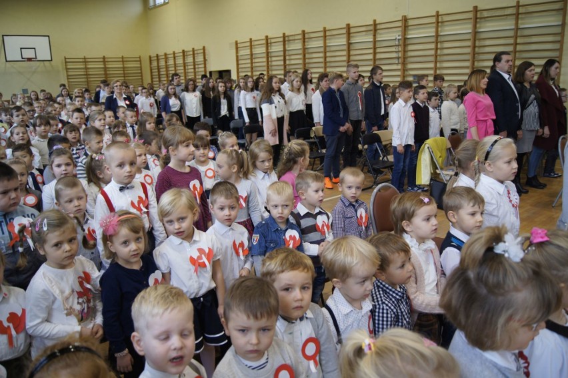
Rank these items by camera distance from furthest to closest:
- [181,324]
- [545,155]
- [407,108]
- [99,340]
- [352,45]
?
[352,45], [545,155], [407,108], [99,340], [181,324]

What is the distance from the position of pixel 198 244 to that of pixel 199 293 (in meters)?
0.27

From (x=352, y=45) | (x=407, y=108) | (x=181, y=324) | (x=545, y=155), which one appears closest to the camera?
(x=181, y=324)

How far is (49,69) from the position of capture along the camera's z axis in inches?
667

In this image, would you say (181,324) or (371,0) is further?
(371,0)

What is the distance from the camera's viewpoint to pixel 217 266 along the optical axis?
236 centimetres

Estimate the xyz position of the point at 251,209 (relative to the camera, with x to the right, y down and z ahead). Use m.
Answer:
(-0.26, 0.16, 3.16)

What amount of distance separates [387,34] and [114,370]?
928 cm

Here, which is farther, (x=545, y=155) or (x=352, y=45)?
(x=352, y=45)

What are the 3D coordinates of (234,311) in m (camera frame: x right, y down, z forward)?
(-0.18, 0.44, 1.47)

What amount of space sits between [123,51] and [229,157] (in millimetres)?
17972

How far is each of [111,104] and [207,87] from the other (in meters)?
2.50

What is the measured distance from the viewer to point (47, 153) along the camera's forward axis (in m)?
5.21

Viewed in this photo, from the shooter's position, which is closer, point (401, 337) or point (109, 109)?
point (401, 337)

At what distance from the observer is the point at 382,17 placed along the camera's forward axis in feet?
31.2

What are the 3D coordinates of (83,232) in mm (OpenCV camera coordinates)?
(-1324, 283, 2691)

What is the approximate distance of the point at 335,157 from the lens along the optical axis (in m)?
6.57

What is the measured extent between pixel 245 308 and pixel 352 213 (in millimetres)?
1578

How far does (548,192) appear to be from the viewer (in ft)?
19.0

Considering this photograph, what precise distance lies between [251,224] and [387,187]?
1.07m

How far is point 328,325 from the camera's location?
1.80m

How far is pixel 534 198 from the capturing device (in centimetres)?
552

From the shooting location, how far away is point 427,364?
1015 millimetres
